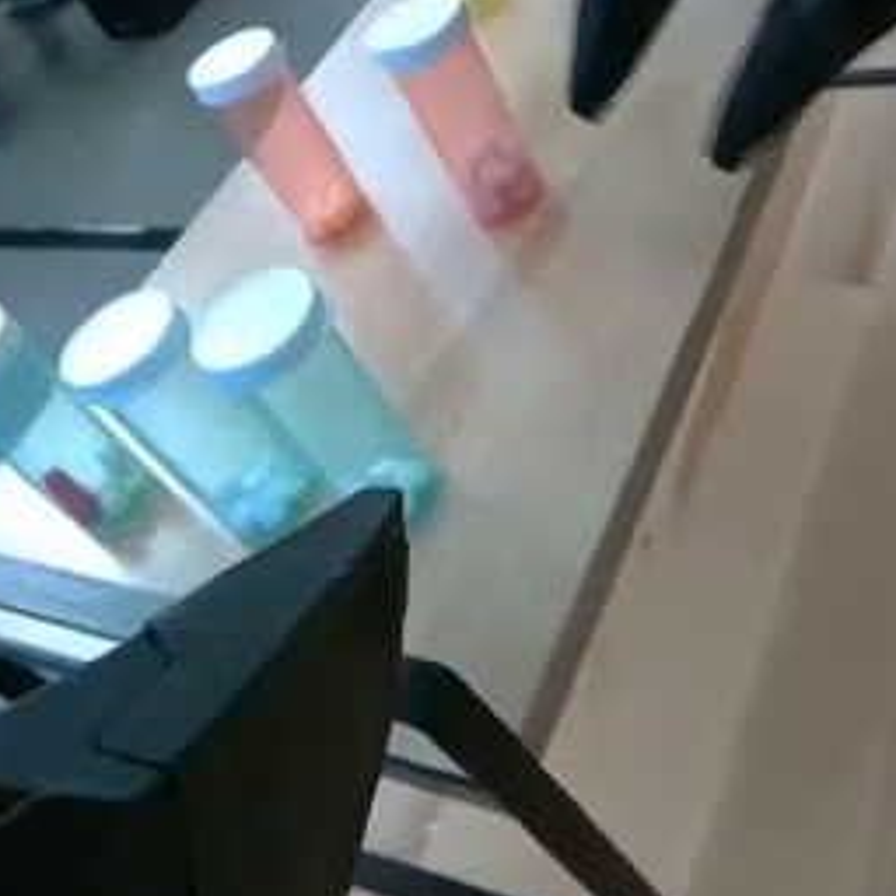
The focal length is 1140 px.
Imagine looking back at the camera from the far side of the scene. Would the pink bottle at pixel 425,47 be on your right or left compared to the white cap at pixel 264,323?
left
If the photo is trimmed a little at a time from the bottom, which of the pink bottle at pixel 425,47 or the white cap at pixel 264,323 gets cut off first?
the white cap
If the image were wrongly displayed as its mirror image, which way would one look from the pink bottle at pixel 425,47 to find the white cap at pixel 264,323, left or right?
right
